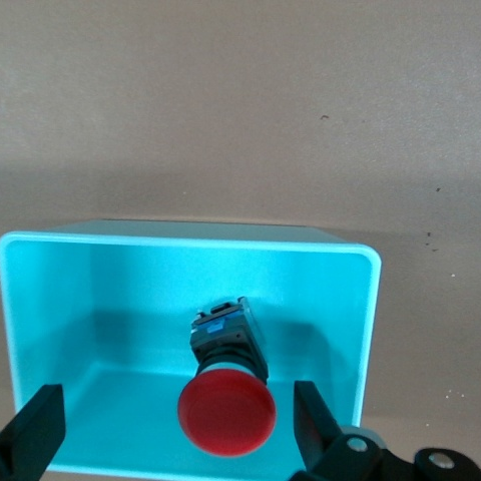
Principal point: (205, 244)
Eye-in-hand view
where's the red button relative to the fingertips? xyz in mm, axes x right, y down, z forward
[18, -2, -20]
